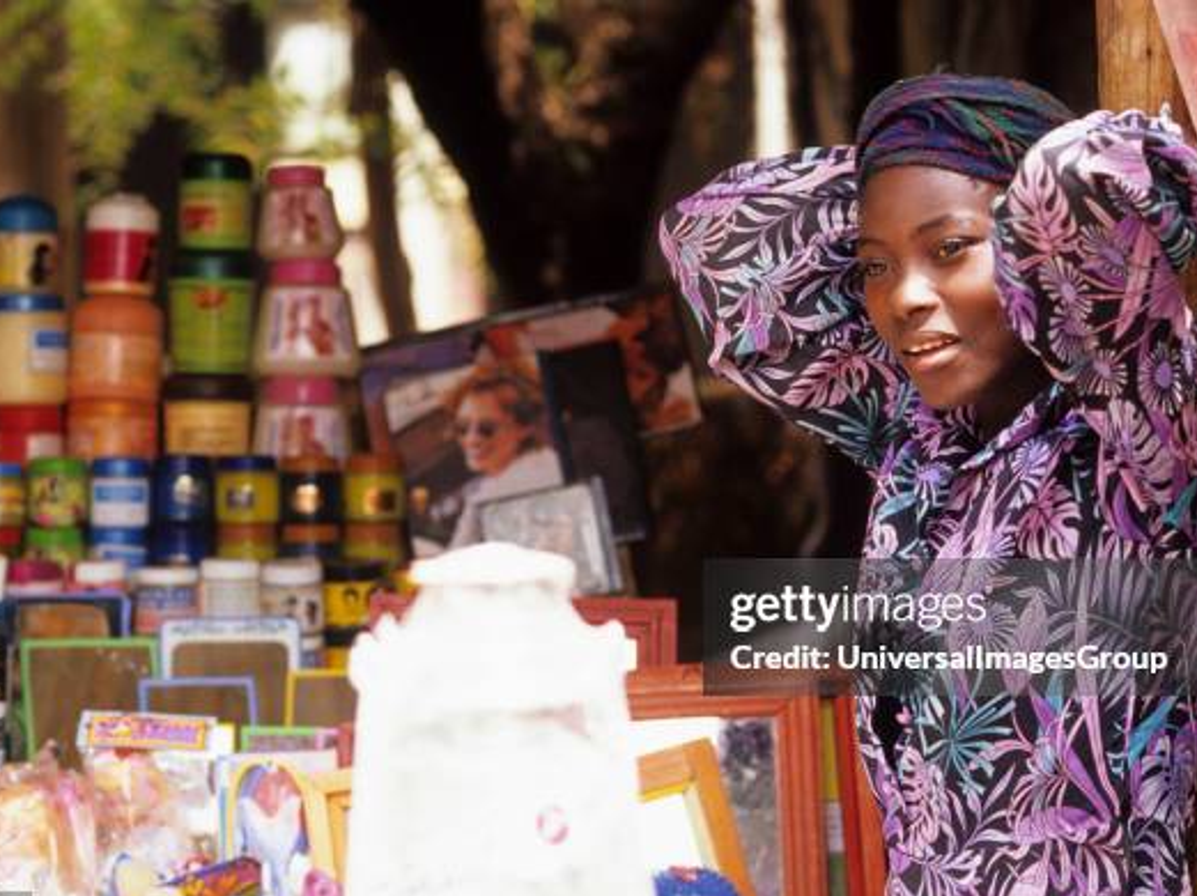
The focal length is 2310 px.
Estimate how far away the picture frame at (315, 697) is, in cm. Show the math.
Opposite edges: (285, 698), (356, 698)
True span ~ 12.0 cm
Span in the image = 356 - 285 = 71 px
Depth = focal length * true span / span in the image = 2310 * 12.0 / 71 = 390.4 cm
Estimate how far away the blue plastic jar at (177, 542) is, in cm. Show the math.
Opposite edges: (150, 545), (212, 545)
True span ~ 12.3 cm
Span in the image = 212 - 150 = 62 px
Depth = focal length * true span / span in the image = 2310 * 12.3 / 62 = 458.3 cm
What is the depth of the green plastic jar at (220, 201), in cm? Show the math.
Opposite edges: (215, 152), (215, 250)
True span ~ 20.5 cm
Span in the image = 250 - 152 = 98 px
Depth = focal length * true span / span in the image = 2310 * 20.5 / 98 = 483.2 cm
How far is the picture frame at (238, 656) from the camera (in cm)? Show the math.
Opposite edges: (159, 664), (301, 664)
True span ~ 24.7 cm
Span in the image = 301 - 159 = 142 px
Depth = focal length * true span / span in the image = 2310 * 24.7 / 142 = 401.8 cm
